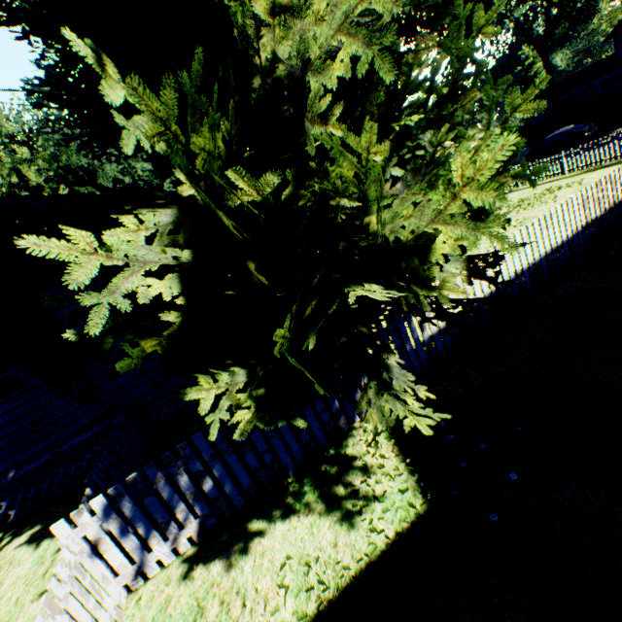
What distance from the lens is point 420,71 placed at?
404 centimetres

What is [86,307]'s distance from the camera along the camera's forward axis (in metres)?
2.93

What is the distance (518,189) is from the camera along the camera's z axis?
19.2 meters

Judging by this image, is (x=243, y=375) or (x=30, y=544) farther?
(x=30, y=544)

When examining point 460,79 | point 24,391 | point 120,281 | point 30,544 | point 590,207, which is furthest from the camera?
point 590,207

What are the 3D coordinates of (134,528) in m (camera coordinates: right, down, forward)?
(-2.97, 3.66, 5.24)

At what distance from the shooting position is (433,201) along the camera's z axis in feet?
9.41

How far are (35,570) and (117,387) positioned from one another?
11.8ft

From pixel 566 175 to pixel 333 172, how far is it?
20.3 metres

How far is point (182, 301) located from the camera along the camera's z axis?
3.33 meters

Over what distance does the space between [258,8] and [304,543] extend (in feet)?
18.7

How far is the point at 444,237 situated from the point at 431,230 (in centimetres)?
17

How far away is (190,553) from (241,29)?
251 inches

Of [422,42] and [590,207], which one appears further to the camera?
[590,207]

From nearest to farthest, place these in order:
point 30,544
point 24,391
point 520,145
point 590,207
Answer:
point 520,145
point 30,544
point 24,391
point 590,207

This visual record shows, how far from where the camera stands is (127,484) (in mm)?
5840

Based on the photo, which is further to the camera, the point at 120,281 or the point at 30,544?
the point at 30,544

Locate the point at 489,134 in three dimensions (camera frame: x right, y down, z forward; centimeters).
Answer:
(156, -154, 271)

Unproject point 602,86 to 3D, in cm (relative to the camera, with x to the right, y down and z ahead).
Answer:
(3697, -2845, 3950)

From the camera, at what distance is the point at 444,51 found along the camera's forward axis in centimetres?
334

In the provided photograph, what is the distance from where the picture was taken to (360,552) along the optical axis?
3.50 meters

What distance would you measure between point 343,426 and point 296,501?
1.36 meters

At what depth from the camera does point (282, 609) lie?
3.29 metres
